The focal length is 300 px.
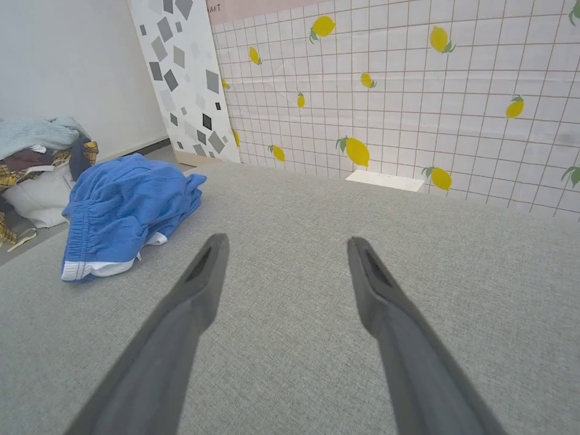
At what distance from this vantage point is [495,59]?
645 mm

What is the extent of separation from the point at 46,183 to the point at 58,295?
117.8 cm

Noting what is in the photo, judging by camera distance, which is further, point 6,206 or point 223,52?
point 6,206

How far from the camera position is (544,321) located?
0.21 m

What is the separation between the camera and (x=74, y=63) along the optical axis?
149.0cm

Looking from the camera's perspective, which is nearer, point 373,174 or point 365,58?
point 365,58

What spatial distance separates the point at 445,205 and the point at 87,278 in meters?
0.41

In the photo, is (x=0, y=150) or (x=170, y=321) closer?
(x=170, y=321)

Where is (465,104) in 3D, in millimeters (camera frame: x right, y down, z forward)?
(417, -269, 719)

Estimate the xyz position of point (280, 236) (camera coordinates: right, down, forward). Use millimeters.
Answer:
(-10, 21, 329)

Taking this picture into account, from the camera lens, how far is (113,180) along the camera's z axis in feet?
1.10

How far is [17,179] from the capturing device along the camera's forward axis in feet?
3.60

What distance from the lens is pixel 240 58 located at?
1.05m

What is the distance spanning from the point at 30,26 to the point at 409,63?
1.73m

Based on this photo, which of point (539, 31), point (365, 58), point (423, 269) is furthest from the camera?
point (365, 58)

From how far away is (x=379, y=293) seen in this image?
8.5cm

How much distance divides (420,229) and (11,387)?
1.289 ft

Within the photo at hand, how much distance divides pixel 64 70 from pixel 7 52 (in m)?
0.24

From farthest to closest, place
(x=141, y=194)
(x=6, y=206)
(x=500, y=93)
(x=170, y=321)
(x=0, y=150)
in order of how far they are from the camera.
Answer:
(x=6, y=206) > (x=0, y=150) > (x=500, y=93) > (x=141, y=194) > (x=170, y=321)

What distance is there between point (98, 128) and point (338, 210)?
1.82 m

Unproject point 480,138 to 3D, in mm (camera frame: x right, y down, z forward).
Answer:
(461, -193, 736)

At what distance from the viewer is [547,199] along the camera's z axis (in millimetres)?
712

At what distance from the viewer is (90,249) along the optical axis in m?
0.29
